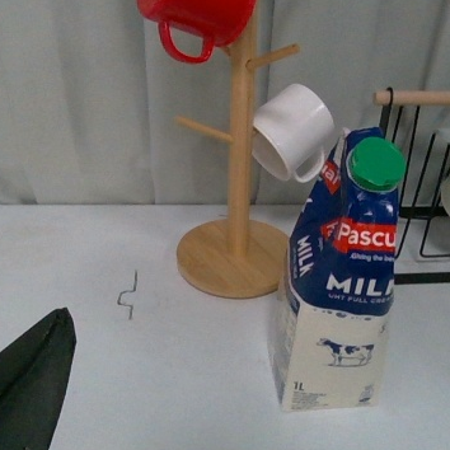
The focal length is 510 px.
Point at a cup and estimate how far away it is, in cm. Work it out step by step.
Location: (295, 122)
Endpoints: (263, 166), (325, 104)
Size in the image = √((325 − 263)² + (166 − 104)²) = 88 px
Real size ≈ 8.7 cm
Depth = focal length × real size / size in the image = 510 × 8.7 / 88 = 50.4 cm
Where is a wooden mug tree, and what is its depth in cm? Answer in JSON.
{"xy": [230, 257], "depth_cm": 52.0}
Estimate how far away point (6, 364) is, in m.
0.08
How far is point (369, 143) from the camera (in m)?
0.29
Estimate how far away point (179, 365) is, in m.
0.42
